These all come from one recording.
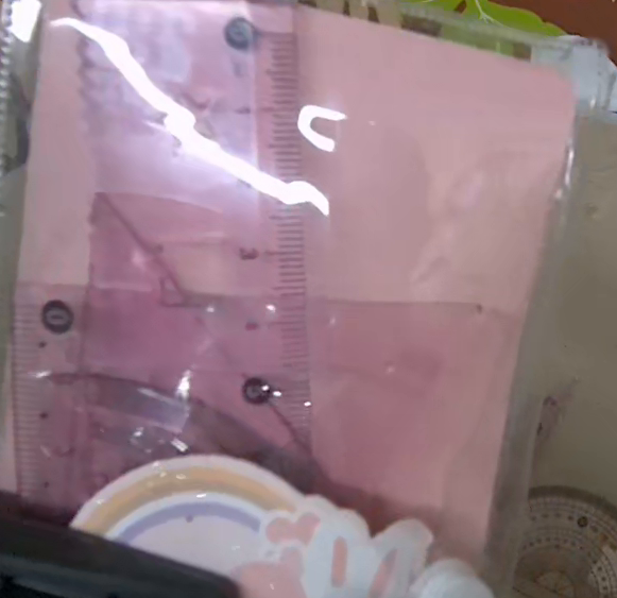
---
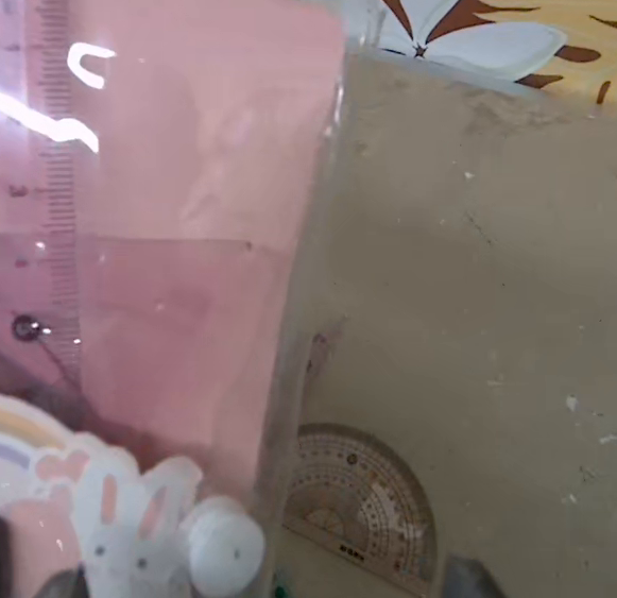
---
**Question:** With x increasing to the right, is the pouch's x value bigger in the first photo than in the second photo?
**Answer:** yes

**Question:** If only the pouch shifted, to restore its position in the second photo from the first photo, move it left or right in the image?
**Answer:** left

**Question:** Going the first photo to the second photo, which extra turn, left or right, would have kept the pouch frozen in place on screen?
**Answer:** left

